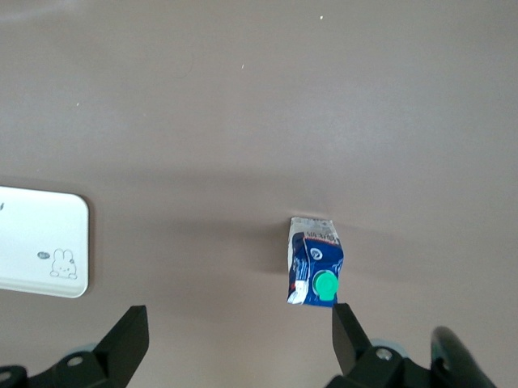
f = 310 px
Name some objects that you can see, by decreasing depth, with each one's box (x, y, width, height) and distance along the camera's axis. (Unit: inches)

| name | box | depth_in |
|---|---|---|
| white plastic case | [0, 187, 88, 111] | 25.2 |
| blue milk carton | [287, 217, 57, 90] | 16.3 |

